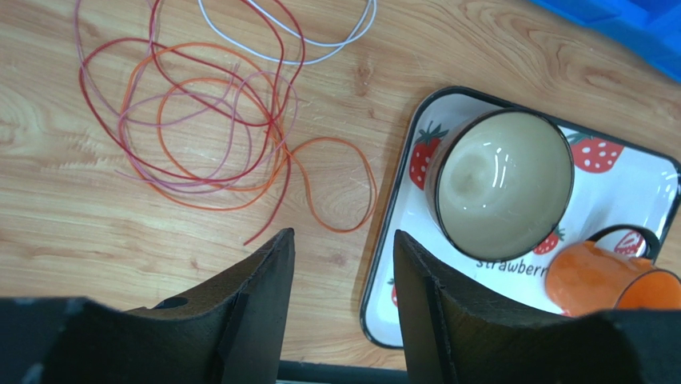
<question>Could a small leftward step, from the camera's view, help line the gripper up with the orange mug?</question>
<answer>no</answer>
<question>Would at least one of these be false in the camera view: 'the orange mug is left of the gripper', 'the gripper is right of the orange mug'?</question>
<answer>yes</answer>
